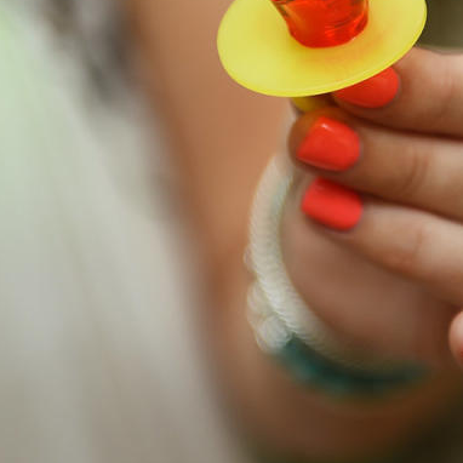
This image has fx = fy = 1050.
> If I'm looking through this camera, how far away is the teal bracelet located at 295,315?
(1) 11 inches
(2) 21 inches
(1)
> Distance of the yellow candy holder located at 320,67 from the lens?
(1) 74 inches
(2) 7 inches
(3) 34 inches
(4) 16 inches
(2)
